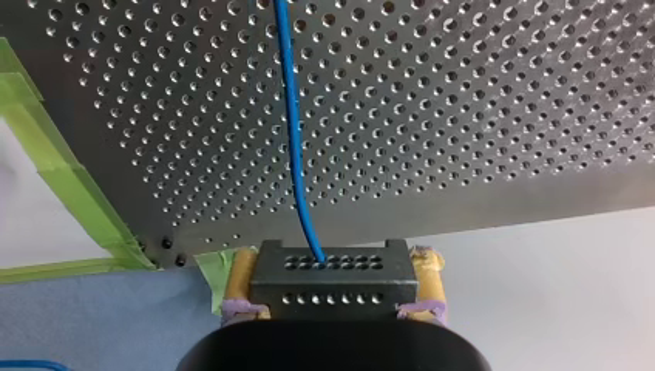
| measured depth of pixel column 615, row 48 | 33.0 cm. |
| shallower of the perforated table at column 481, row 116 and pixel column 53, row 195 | The perforated table at column 481, row 116. |
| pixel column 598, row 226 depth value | 47.5 cm. |
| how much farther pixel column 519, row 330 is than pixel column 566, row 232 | 14.6 cm. |
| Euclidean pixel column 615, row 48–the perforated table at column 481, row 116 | 10.1 cm. |
